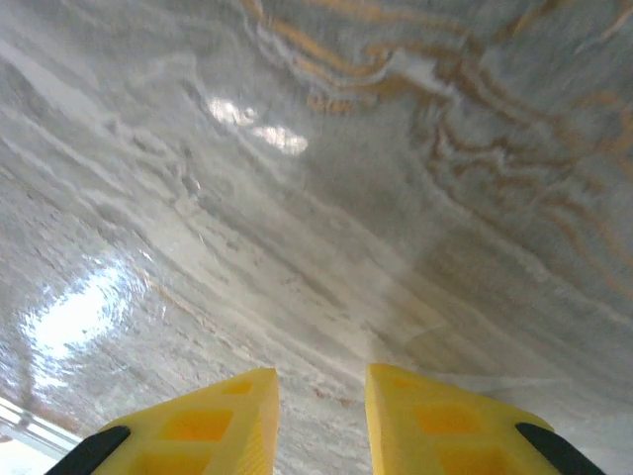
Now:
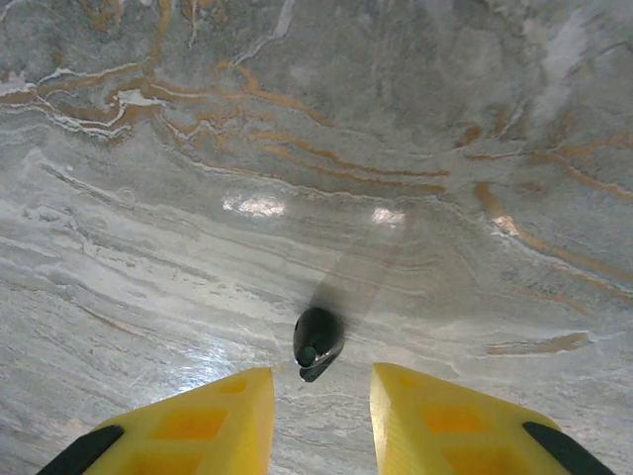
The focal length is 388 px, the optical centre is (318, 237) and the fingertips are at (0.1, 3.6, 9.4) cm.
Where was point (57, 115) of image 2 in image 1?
[264, 30]
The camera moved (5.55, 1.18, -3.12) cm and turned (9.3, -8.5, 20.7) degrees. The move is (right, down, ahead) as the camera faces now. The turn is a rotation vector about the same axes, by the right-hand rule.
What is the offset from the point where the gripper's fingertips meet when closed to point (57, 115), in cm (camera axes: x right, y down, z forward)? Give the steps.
Same point in image 1: (264, 30)
Lens distortion: small
Corrected for the turn = (264, 30) rotated by (-9.3, 8.5, -20.7) degrees = (269, 126)
Shift in x = 269 - 57 = 212 px
Pixels from centre = 269 - 318 = -49 px
Depth = (focal length × move right - pixels from centre × move ahead) / shift = (388 × 5.55 - (-49) × (-3.12)) / 212 = (2153.4 - 152.88) / 212 = 2000.52 / 212 = 9.4 cm
Right of the camera = (x - centre x) × depth / focal length = (57 - 318) × 9.4 / 388 = -6.3 cm
Down from the camera = (y - centre y) × depth / focal length = (115 - 237) × 9.4 / 388 = -3.0 cm
From the fingertips = (right, down, depth) - fingertips = (-6.3, -3.0, 9.4) - (0.1, 3.6, 9.4) = (-6.4, -6.6, 0.0) cm
Between the fingers? no
